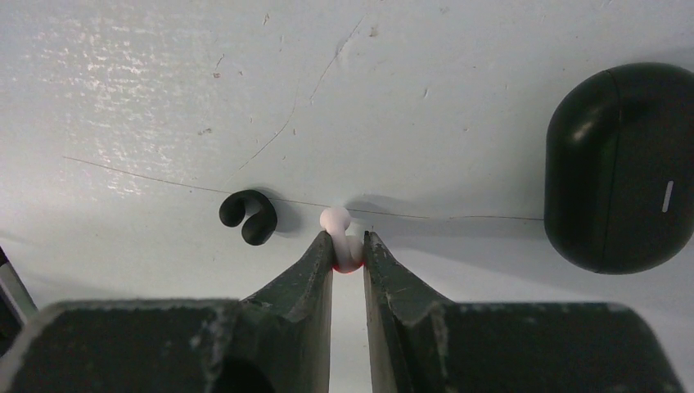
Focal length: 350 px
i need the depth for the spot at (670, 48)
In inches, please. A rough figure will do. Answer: 4in.
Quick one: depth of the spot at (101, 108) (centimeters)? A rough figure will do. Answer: 16cm.
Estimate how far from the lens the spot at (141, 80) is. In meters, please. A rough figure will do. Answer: 0.15m.
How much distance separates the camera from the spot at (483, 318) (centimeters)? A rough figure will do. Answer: 3cm.
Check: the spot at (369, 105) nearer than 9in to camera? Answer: Yes.
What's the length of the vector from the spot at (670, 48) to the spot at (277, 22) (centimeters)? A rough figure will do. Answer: 12cm.
